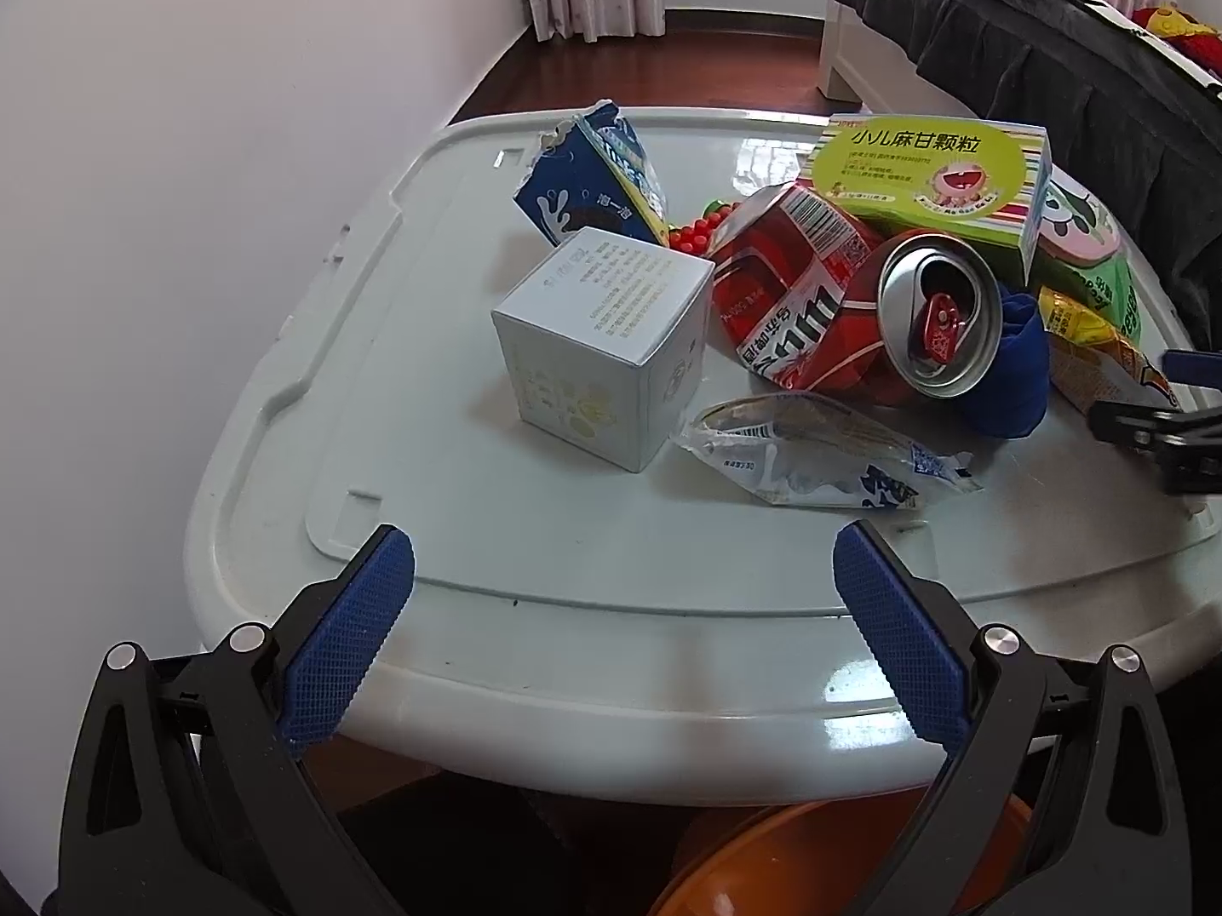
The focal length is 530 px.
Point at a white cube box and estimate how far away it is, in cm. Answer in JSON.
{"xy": [602, 333], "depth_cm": 16.6}
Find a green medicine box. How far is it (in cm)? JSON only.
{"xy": [934, 180], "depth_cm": 21.0}
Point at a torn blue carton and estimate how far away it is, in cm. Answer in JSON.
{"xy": [593, 188], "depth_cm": 22.6}
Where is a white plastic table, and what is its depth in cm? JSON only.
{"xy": [538, 558], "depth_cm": 18.2}
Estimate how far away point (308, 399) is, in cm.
23.4
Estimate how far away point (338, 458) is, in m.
0.21
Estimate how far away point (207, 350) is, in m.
0.44
